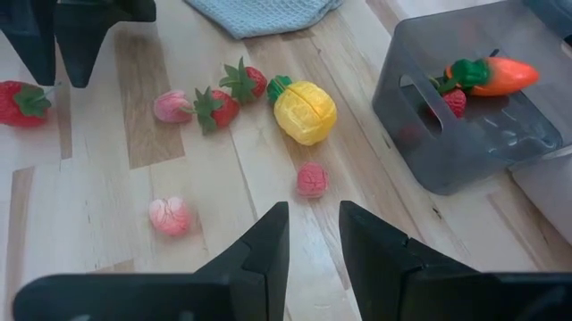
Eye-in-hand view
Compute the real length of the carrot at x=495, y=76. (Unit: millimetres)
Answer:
96 mm
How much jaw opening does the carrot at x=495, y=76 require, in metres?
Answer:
0.038 m
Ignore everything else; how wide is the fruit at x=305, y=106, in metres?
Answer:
0.046 m
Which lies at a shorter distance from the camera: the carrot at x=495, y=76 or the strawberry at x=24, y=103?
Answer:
The strawberry
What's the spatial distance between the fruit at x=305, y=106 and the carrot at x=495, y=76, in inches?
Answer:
8.0 in
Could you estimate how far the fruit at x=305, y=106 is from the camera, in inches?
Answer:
9.3 in
